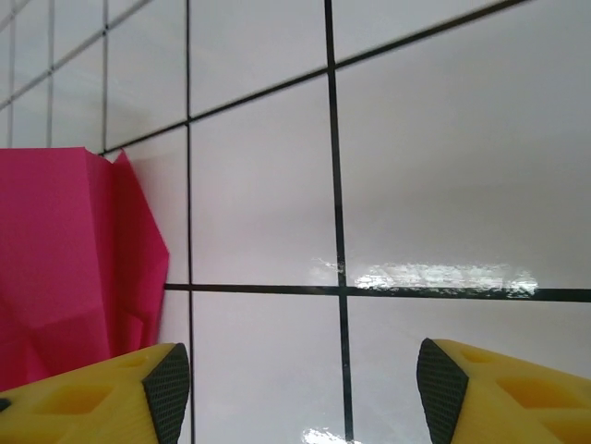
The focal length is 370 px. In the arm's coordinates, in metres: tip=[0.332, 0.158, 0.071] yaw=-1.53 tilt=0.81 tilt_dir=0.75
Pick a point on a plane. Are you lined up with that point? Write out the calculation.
Plane: at (65, 250)
Where the gripper would land if lowered straight down: (392, 327)
Error right in the picture ≈ -0.180 m
Error up in the picture ≈ 0.037 m
Picture right, in the arm's axes = (cos(yaw), sin(yaw)) = (cos(-1.53), sin(-1.53)) = (0.041, -0.999)
Picture up, in the arm's axes = (-sin(yaw), cos(yaw)) = (0.999, 0.041)
Move = error right × picture right + error up × picture up = -0.180 × (0.041, -0.999) + 0.037 × (0.999, 0.041) = (0.030, 0.181) m
New position = tip + move = (0.332, 0.158) + (0.030, 0.181) = (0.362, 0.339) m
Length of the move = √(0.030² + 0.181²) = 0.183 m
Lined up (within 0.02 m)? 0.183 ≥ 0.02, so no
